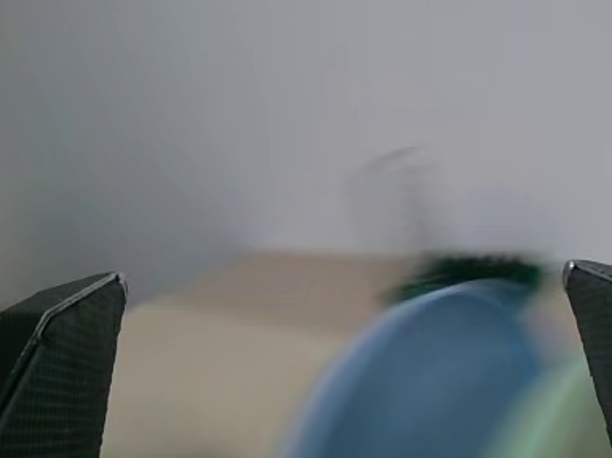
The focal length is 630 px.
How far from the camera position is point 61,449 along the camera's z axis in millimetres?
71

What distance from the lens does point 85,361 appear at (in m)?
0.081

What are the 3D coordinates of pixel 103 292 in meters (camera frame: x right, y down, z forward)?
(-0.028, 0.009, 0.087)

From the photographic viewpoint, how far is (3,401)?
6.1 centimetres

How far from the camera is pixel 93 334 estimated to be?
0.274ft

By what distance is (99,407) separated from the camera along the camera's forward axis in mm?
86

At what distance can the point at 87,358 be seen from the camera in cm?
8.1

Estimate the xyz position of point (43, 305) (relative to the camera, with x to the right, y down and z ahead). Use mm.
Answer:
(-32, 9, 76)

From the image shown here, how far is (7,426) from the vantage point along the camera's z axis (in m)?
0.060

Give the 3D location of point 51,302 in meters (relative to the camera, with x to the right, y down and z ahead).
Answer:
(-0.032, 0.009, 0.078)

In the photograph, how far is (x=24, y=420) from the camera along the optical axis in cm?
6.3

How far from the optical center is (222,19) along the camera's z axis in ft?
2.797
